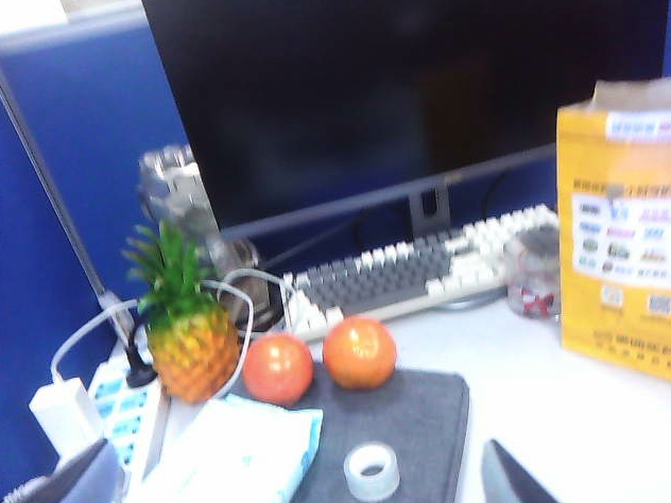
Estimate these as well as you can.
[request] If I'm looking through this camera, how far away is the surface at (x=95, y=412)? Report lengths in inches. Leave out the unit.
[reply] 21.0
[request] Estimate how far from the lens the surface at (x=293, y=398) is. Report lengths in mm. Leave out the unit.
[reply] 513
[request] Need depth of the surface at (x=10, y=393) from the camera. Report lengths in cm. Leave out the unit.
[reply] 50.1
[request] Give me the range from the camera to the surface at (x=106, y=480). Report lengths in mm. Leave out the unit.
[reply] 90
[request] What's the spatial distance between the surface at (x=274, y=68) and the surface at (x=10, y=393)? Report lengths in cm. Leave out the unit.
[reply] 44.1
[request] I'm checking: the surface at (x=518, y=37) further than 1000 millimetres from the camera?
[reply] nope
